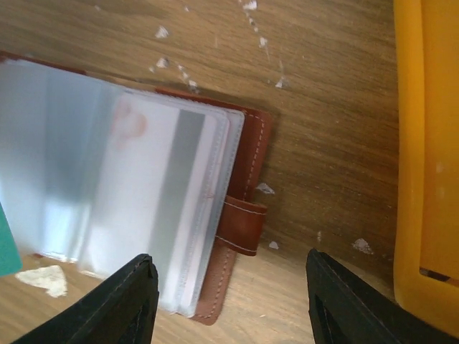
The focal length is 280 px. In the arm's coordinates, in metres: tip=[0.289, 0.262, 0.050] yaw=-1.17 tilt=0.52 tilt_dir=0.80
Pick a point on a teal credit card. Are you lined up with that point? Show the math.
Teal credit card: pixel (10, 259)
Spot straight below the gripper: (244, 251)
Offset right in the picture ~ -0.082 m
Offset up in the picture ~ 0.002 m
Picture right, in the arm's axes = (cos(yaw), sin(yaw)) = (cos(-1.17), sin(-1.17)) = (0.390, -0.921)
Picture up, in the arm's axes = (-sin(yaw), cos(yaw)) = (0.921, 0.390)
Move = offset right * picture right + offset up * picture up = -0.082 * (0.390, -0.921) + 0.002 * (0.921, 0.390) = (-0.030, 0.076) m
Target = tip + move = (0.289, 0.262) + (-0.030, 0.076) = (0.259, 0.338) m
Length of the move = sqrt((-0.030)**2 + 0.076**2) = 0.082 m
Lined up (within 0.02 m)? 0.082 >= 0.02, so no
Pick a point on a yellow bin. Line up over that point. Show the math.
Yellow bin: pixel (427, 23)
Spot straight below the gripper: (244, 251)
Offset right in the picture ~ 0.061 m
Offset up in the picture ~ 0.076 m
Picture right, in the arm's axes = (cos(yaw), sin(yaw)) = (cos(-1.17), sin(-1.17)) = (0.390, -0.921)
Picture up, in the arm's axes = (-sin(yaw), cos(yaw)) = (0.921, 0.390)
Move = offset right * picture right + offset up * picture up = 0.061 * (0.390, -0.921) + 0.076 * (0.921, 0.390) = (0.094, -0.027) m
Target = tip + move = (0.289, 0.262) + (0.094, -0.027) = (0.383, 0.235) m
Length of the move = sqrt(0.094**2 + (-0.027)**2) = 0.098 m
Lined up already (within 0.02 m)? 0.098 >= 0.02, so no
